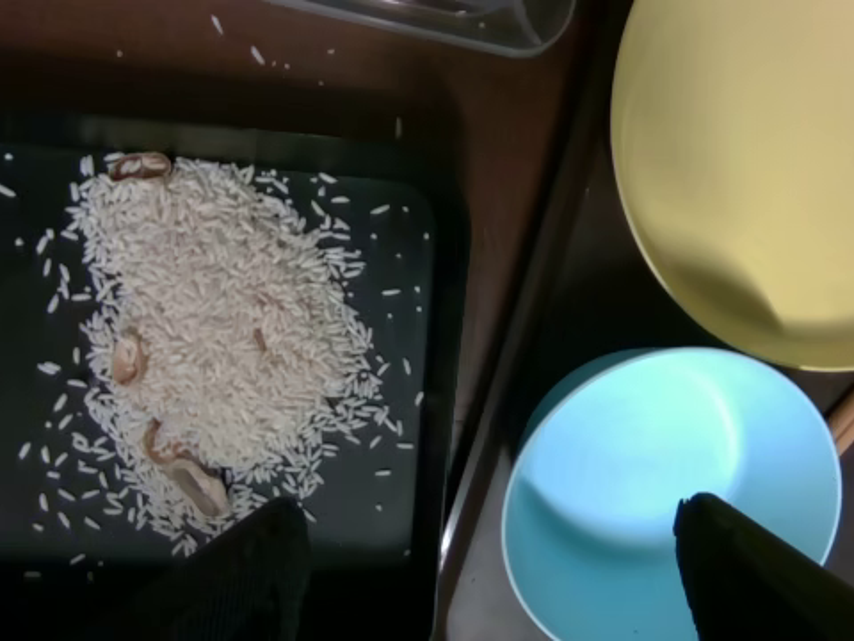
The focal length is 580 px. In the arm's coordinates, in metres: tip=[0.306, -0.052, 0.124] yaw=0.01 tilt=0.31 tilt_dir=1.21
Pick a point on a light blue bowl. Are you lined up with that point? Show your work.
Light blue bowl: at (671, 424)
Spot straight below the gripper: (446, 353)
Error right in the picture ≈ 0.092 m
Error up in the picture ≈ -0.031 m
Picture right, in the arm's axes = (cos(yaw), sin(yaw)) = (cos(0.01), sin(0.01)) = (1.000, 0.010)
Picture up, in the arm's axes = (-sin(yaw), cos(yaw)) = (-0.010, 1.000)
Move = error right × picture right + error up × picture up = 0.092 × (1.000, 0.010) + (-0.031) × (-0.010, 1.000) = (0.092, -0.030) m
Goal = tip + move = (0.306, -0.052) + (0.092, -0.030) = (0.398, -0.082) m
Length of the move = √(0.092² + (-0.030)²) = 0.097 m
Lined up (within 0.02 m)? 0.097 ≥ 0.02, so no
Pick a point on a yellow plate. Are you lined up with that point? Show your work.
Yellow plate: at (833, 125)
Spot straight below the gripper: (446, 353)
Error right in the picture ≈ 0.147 m
Error up in the picture ≈ 0.088 m
Picture right, in the arm's axes = (cos(yaw), sin(yaw)) = (cos(0.01), sin(0.01)) = (1.000, 0.010)
Picture up, in the arm's axes = (-sin(yaw), cos(yaw)) = (-0.010, 1.000)
Move = error right × picture right + error up × picture up = 0.147 × (1.000, 0.010) + 0.088 × (-0.010, 1.000) = (0.146, 0.089) m
Goal = tip + move = (0.306, -0.052) + (0.146, 0.089) = (0.452, 0.037) m
Length of the move = √(0.146² + 0.089²) = 0.171 m
Lined up (within 0.02 m)? 0.171 ≥ 0.02, so no
